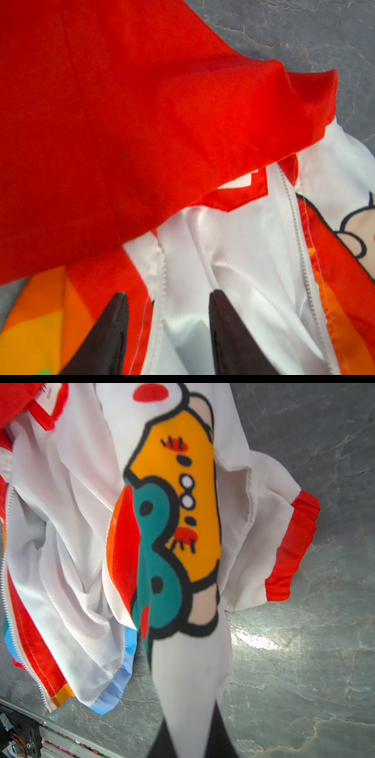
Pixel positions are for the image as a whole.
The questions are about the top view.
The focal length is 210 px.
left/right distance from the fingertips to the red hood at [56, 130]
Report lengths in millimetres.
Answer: It's 72 millimetres to the left.
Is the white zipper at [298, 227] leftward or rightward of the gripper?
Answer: It's right for the white zipper at [298, 227].
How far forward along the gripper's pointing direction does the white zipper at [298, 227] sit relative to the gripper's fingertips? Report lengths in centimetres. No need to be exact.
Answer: 9 centimetres along the approach axis.
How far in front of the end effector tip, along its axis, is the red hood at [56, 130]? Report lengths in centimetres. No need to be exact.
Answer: The red hood at [56, 130]: 8 centimetres.
